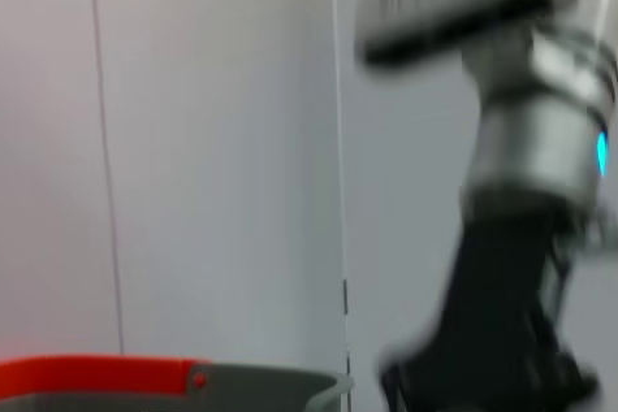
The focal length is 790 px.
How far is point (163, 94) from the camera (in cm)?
68.2
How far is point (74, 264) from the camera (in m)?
0.589
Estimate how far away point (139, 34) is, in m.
0.658
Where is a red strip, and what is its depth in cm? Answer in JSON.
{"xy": [44, 374], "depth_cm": 53.5}
